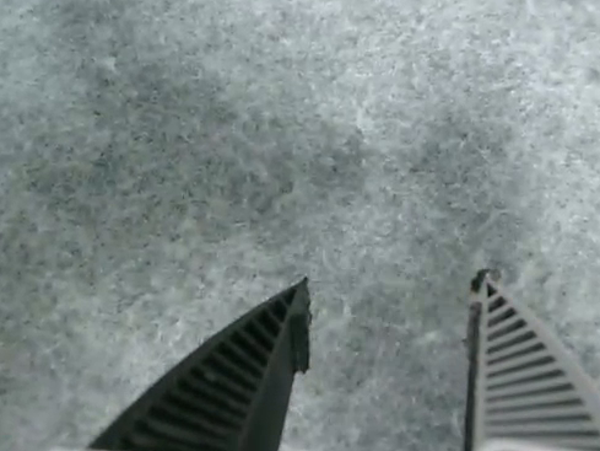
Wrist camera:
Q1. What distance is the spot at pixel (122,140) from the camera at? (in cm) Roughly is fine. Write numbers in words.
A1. Eighteen centimetres

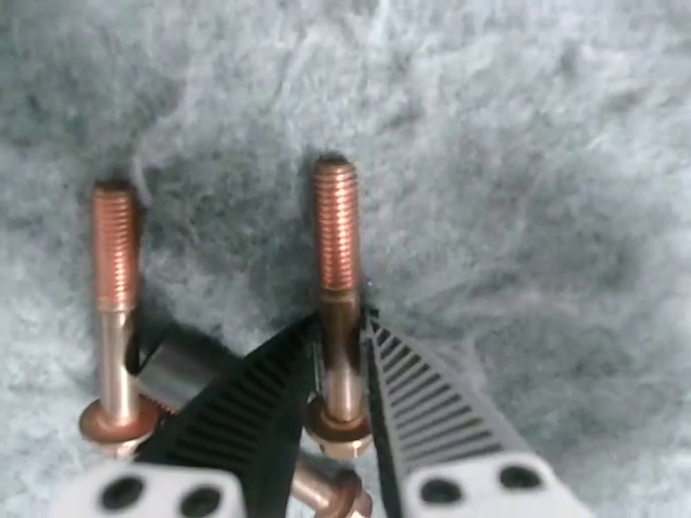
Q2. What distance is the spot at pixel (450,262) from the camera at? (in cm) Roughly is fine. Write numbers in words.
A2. Eleven centimetres

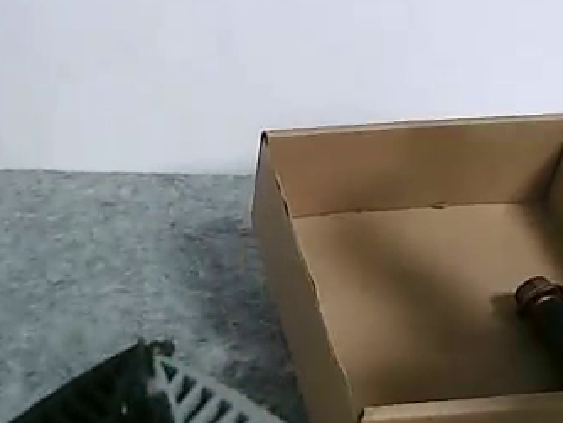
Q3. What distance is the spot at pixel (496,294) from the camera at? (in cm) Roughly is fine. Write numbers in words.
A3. Thirty-seven centimetres

